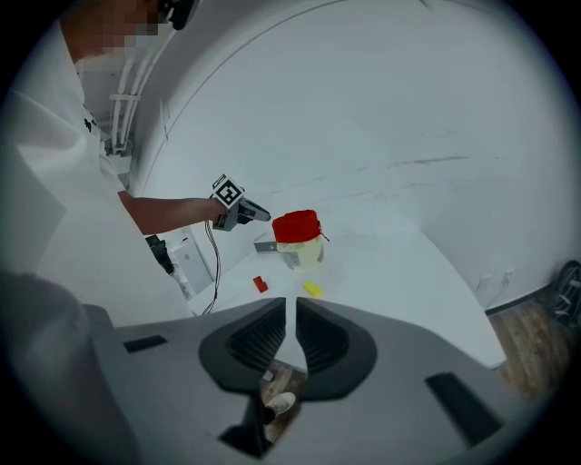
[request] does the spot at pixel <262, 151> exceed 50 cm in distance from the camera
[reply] yes
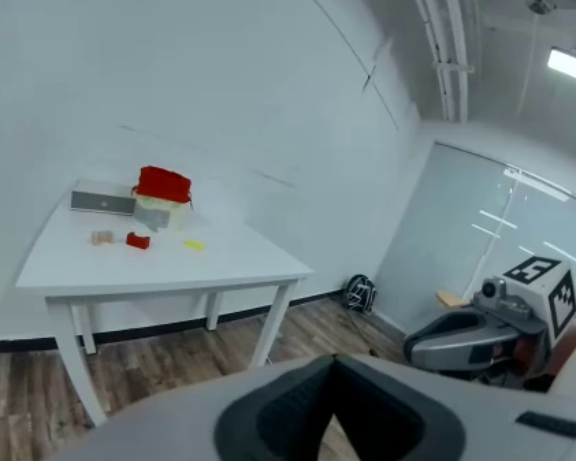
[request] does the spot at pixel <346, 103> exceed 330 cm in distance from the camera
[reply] no
